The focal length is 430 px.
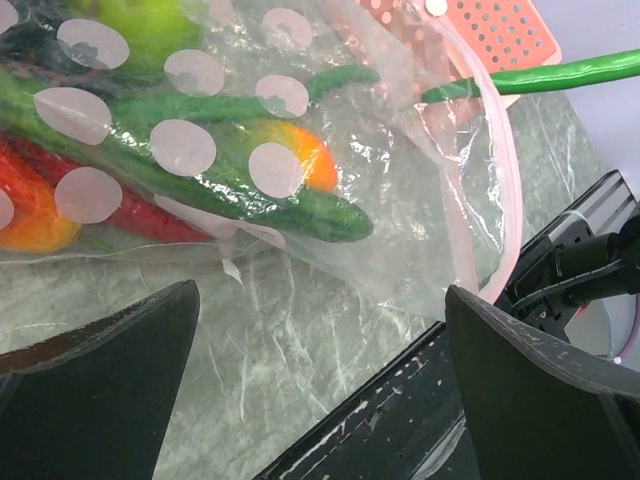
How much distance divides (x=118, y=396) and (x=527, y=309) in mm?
393

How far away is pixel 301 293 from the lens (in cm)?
29.7

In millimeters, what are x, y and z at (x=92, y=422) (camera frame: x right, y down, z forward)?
(-46, 37, 88)

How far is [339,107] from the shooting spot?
0.238 metres

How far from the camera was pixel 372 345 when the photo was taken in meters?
0.313

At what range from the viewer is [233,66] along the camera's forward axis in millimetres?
218

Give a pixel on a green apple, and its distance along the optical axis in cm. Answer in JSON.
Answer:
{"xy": [151, 20], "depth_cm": 20.7}

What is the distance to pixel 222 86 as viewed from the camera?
0.691 ft

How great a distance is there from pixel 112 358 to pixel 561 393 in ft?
0.293

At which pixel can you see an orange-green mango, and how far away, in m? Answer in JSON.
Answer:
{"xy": [320, 164], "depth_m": 0.222}

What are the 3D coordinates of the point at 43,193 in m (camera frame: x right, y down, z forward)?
(-0.116, -0.020, 0.185)

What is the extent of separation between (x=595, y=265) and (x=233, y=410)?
35.8 centimetres

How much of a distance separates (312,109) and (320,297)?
0.133 m

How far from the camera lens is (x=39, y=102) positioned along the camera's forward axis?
0.172 metres

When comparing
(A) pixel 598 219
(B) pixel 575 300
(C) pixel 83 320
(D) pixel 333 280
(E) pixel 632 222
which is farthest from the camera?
(A) pixel 598 219

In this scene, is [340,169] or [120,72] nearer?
[120,72]

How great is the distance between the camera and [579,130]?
615 mm

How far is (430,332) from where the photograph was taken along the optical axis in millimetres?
346

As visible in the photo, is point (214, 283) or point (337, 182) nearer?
point (337, 182)
